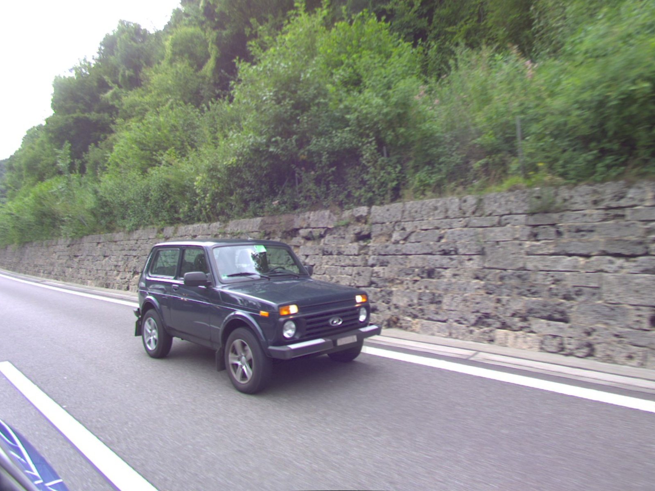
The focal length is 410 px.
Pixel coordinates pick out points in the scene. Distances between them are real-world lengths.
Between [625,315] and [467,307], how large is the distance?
1.95m

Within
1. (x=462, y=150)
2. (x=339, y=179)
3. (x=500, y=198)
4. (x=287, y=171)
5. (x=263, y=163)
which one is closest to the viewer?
(x=500, y=198)

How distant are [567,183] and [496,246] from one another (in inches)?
49.5

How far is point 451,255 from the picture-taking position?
21.0 ft

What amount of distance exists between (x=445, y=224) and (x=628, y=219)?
246cm

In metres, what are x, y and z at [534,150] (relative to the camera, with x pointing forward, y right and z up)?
(6.93, 3.60, 1.60)

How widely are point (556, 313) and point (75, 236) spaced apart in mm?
22209

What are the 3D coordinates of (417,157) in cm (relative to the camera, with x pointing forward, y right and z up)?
(762, 170, 161)

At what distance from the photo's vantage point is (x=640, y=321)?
4559 millimetres

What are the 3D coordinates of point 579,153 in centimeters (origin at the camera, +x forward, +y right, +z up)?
(561, 355, 127)

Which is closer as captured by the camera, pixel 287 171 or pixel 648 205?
pixel 648 205

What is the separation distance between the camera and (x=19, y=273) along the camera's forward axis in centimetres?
3121

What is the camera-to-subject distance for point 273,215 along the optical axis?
34.0 ft

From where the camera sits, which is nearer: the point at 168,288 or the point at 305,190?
the point at 168,288

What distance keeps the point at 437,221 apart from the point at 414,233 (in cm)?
46

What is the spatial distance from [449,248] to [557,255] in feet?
5.25

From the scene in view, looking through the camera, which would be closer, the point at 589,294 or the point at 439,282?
the point at 589,294

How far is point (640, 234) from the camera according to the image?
478 cm

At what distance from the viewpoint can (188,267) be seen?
7.04 meters

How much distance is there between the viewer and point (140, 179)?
16259 millimetres

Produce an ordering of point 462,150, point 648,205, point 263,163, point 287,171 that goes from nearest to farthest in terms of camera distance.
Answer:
point 648,205
point 462,150
point 263,163
point 287,171

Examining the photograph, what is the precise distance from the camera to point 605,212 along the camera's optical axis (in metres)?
5.05

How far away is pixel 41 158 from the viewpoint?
200 ft
